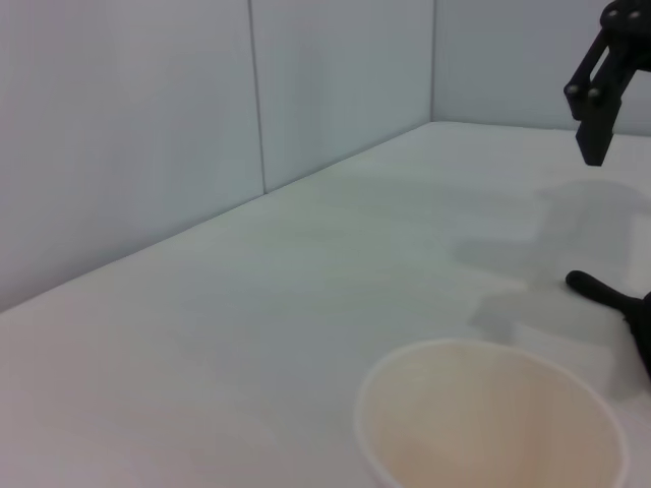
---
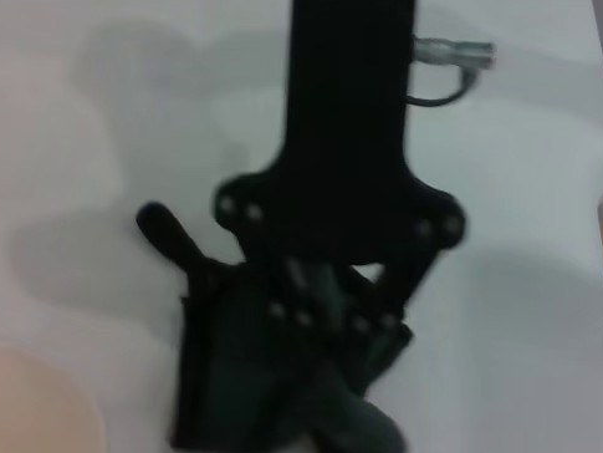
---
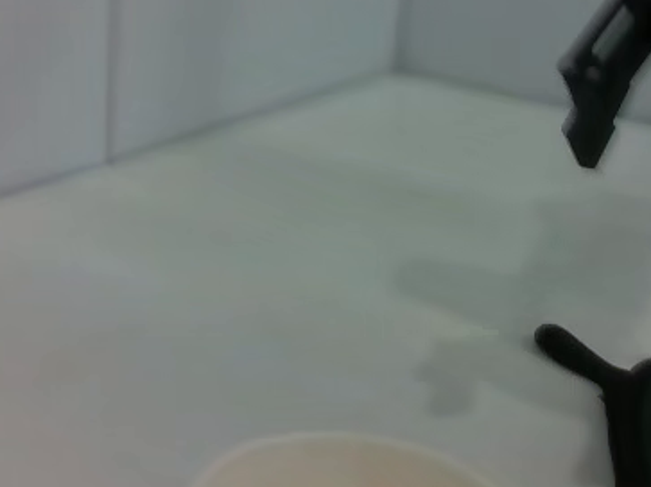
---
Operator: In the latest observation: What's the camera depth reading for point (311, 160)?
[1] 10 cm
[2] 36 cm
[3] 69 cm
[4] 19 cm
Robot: 3
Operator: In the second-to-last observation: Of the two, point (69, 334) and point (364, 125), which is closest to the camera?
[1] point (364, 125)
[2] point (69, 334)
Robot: 1
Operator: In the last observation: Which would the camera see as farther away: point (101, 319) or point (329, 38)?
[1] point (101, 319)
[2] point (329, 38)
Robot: 2
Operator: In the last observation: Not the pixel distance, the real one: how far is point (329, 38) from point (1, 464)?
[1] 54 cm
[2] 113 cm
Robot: 1
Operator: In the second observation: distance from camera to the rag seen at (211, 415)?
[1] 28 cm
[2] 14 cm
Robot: 1
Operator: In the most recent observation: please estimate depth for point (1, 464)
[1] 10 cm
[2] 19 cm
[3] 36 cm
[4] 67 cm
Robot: 3
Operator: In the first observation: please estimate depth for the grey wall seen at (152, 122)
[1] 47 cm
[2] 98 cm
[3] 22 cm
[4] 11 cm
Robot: 1
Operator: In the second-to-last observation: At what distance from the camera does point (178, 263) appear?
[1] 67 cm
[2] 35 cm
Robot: 2
